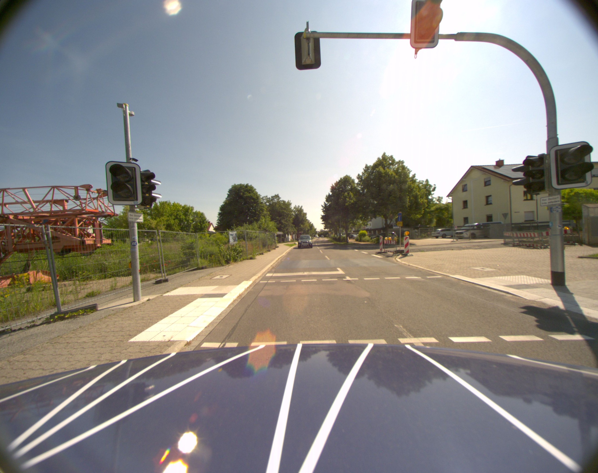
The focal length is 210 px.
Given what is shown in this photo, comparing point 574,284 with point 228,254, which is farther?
point 228,254

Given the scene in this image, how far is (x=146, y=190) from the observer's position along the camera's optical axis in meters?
5.19

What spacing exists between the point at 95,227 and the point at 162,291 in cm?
381

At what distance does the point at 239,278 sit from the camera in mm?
8347

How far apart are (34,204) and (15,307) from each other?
241 inches

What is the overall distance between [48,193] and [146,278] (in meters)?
5.18

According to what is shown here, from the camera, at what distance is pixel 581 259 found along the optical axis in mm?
8413

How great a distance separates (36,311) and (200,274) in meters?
4.96

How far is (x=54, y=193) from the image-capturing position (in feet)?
24.9

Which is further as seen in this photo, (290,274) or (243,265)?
(243,265)

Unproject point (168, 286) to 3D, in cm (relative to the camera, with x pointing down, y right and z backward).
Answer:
(177, -493, -789)

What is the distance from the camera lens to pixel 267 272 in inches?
383

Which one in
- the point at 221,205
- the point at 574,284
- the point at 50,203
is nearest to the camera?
the point at 574,284

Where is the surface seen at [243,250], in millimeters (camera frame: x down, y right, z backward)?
(797, -3985, -14912)

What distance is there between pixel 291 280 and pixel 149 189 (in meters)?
5.08

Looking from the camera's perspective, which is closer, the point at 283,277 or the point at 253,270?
the point at 283,277

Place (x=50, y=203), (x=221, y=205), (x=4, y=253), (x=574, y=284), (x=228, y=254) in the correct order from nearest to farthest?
(x=574, y=284) → (x=4, y=253) → (x=50, y=203) → (x=228, y=254) → (x=221, y=205)

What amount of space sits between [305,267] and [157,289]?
21.0ft

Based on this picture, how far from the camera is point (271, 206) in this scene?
57.5 m

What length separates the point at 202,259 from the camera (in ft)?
43.3

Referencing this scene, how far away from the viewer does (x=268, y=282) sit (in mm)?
7688

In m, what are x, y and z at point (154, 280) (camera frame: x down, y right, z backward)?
(1.91, -6.64, -9.59)

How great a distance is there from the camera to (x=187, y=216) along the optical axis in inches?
2335
